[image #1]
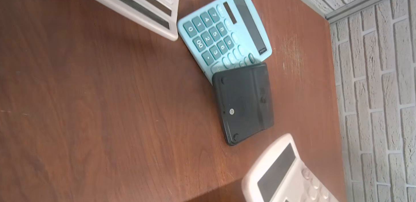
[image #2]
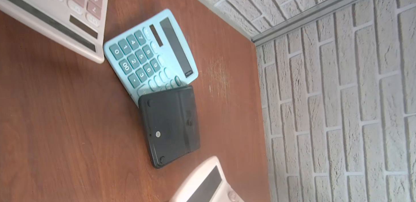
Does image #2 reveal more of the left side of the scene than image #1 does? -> No.
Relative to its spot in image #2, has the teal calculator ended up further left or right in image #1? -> Right.
